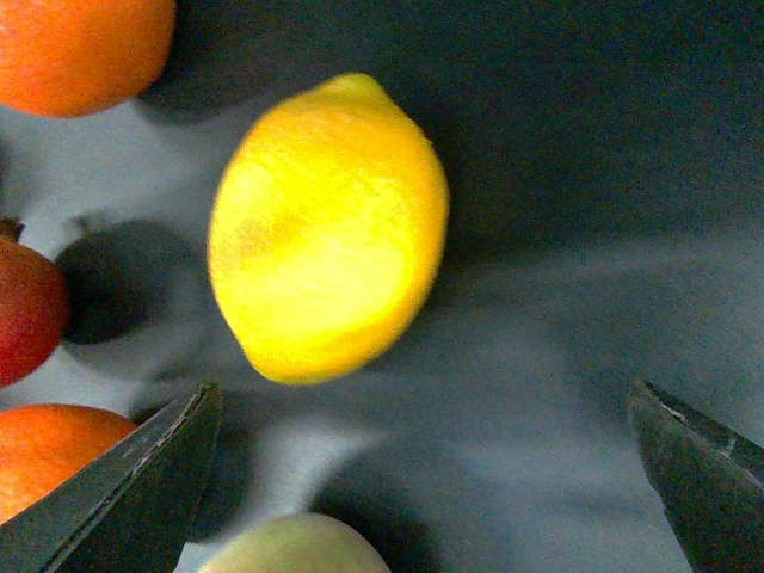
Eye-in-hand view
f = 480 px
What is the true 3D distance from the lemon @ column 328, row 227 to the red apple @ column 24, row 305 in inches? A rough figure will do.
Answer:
6
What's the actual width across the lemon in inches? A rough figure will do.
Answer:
3
